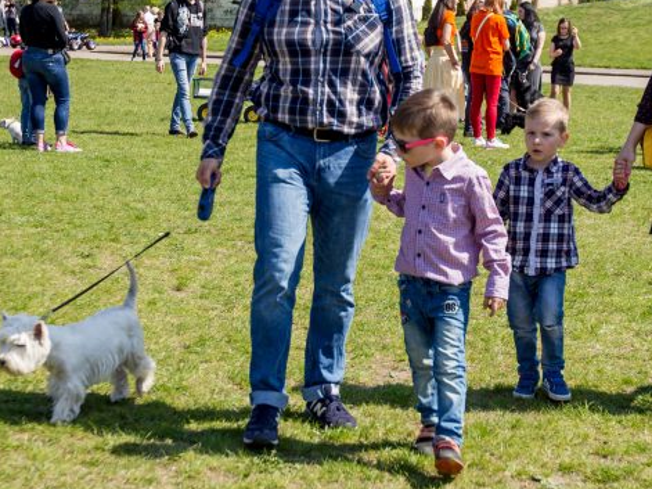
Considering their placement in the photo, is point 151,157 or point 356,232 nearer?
point 356,232

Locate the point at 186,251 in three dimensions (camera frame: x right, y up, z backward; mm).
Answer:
(-1024, -48, -8973)

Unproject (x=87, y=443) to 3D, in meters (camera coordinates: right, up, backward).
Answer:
(-0.96, -0.81, -5.02)

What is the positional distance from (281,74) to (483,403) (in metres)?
1.87

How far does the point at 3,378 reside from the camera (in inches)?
233

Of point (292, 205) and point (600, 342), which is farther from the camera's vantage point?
point (600, 342)

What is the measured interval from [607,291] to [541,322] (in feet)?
8.14

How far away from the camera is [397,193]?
16.6ft

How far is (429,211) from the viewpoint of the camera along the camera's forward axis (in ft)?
15.7

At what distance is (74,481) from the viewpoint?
4597mm

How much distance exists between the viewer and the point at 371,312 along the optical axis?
7.31 meters

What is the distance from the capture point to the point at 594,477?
15.4ft

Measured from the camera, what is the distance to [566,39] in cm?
1758

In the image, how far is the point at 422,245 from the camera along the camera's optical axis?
15.6 feet

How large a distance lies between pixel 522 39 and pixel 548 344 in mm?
11874

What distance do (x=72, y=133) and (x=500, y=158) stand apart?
573 centimetres

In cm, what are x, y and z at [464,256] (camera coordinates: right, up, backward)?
(55, -5, -476)

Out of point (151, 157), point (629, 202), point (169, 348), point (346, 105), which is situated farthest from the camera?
point (151, 157)

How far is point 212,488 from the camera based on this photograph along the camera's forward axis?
4522 millimetres

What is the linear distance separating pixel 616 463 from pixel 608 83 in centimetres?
2595

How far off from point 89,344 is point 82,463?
68 cm

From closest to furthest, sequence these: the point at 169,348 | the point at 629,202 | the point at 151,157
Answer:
1. the point at 169,348
2. the point at 629,202
3. the point at 151,157

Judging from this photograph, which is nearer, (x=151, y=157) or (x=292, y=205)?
(x=292, y=205)
